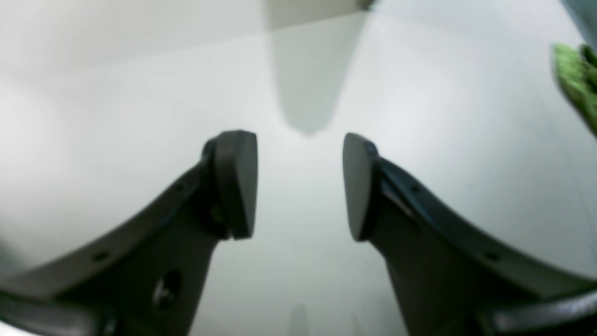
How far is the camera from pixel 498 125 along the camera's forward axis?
0.396 metres

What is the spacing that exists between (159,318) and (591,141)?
2.360 feet

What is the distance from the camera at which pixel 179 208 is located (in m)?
0.073

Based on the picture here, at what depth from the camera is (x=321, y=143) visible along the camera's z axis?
28.7 cm

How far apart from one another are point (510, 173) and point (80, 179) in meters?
0.509

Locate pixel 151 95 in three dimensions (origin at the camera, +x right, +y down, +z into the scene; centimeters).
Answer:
(-14.4, -7.1, 25.0)

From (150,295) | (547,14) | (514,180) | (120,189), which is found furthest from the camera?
(547,14)

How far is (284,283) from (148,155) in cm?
16.9

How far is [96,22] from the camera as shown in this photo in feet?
0.846

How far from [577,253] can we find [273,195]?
43.2 centimetres

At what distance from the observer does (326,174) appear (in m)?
0.276

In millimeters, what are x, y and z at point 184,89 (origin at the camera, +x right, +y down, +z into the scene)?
(-117, -80, 261)

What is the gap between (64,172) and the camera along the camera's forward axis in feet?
0.686

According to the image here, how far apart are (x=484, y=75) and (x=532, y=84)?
0.430ft

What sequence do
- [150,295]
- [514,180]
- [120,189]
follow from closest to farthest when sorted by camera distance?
[150,295] < [120,189] < [514,180]

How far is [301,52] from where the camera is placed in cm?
32.6

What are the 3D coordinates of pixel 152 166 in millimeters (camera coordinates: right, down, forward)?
(-132, -1, 230)

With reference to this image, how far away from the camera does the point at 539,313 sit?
40 mm

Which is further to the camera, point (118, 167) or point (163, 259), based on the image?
point (118, 167)

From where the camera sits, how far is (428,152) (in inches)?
12.97

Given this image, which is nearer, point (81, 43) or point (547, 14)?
point (81, 43)

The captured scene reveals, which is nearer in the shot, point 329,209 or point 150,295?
point 150,295

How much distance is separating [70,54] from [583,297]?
0.353m
